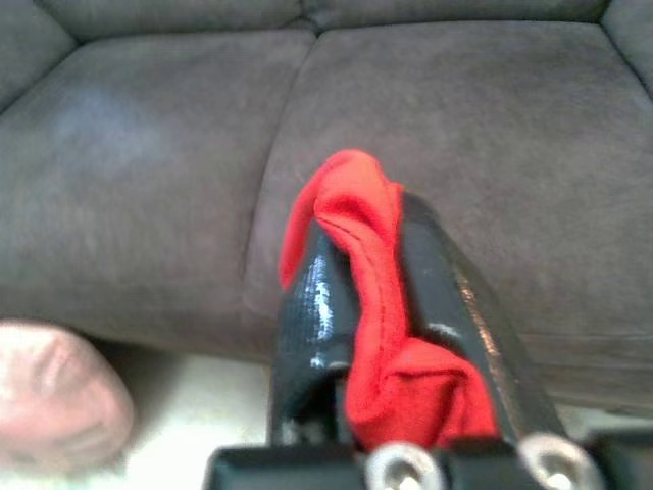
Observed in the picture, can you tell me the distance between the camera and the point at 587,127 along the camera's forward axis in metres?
0.445

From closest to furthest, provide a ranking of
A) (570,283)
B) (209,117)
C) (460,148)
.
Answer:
1. (570,283)
2. (460,148)
3. (209,117)

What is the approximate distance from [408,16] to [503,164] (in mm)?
349

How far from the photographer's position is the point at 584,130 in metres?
0.444

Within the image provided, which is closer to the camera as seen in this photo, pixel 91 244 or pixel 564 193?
pixel 564 193

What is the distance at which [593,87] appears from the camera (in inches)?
19.31

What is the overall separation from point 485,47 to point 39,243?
2.053 feet

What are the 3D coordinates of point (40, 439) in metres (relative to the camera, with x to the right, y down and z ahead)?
(-0.413, 0.292, 0.592)

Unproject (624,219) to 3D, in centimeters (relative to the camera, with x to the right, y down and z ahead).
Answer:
(27.4, -1.6, 37.4)

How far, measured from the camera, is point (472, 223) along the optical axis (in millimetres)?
386

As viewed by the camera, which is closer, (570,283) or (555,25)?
(570,283)

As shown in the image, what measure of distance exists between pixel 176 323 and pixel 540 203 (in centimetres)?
41.6

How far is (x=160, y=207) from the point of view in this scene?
0.466 metres

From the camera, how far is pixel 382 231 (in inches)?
2.54

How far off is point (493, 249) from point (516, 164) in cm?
10.8

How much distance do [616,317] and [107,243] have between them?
51.2 centimetres

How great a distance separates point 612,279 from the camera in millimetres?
351

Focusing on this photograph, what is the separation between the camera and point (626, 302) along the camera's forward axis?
346 mm

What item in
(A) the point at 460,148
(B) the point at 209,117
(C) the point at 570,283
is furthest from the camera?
(B) the point at 209,117

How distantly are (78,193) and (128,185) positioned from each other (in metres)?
0.063

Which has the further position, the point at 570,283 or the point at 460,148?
the point at 460,148

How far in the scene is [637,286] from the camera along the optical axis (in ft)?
1.138

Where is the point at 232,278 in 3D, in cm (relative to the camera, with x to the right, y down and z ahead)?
(-10.1, 4.3, 44.3)
